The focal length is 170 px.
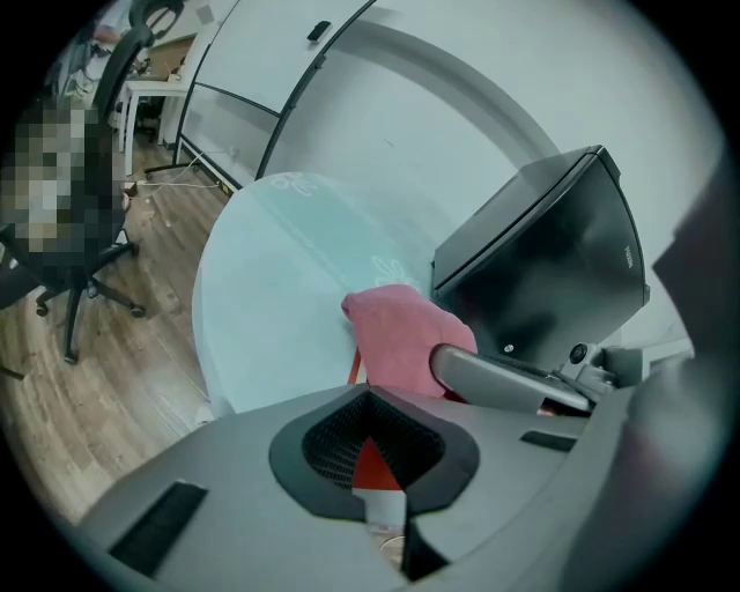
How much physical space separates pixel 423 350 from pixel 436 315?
0.099 feet

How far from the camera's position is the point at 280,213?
25.0 centimetres

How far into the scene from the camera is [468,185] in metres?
0.66

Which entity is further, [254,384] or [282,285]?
[282,285]

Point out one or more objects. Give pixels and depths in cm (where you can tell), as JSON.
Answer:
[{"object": "monitor", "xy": [542, 260]}, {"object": "book", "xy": [372, 461]}, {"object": "cloth", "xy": [399, 335], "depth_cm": 13.4}]

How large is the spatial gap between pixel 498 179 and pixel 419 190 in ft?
1.25

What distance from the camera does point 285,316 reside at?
16.0 cm

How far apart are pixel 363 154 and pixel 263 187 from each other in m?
0.71

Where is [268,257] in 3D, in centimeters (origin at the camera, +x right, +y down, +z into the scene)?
(-11.8, -4.6, 18.8)

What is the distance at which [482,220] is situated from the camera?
1.300 feet

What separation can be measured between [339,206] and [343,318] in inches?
12.66

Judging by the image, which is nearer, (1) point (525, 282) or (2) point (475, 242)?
(1) point (525, 282)

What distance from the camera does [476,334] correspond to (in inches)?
13.28

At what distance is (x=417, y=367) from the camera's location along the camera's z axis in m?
0.12

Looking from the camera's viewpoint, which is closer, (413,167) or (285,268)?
(285,268)

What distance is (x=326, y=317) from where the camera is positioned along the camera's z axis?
190 millimetres

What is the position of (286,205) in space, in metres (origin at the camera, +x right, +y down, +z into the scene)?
(-0.145, -0.162, 0.272)

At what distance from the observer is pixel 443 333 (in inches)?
4.81
